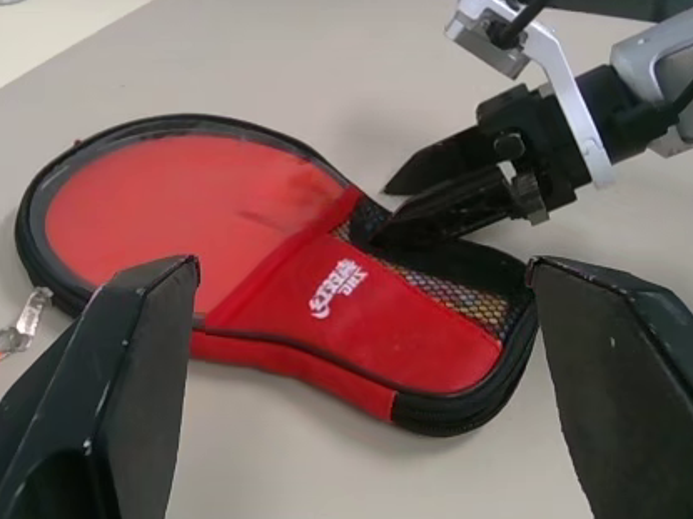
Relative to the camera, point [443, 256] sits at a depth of 34 cm.
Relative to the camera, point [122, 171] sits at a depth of 38 cm.
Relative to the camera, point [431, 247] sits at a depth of 34 cm.
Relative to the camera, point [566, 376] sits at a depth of 9 cm.
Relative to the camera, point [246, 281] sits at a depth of 31 cm.
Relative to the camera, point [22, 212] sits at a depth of 33 cm.
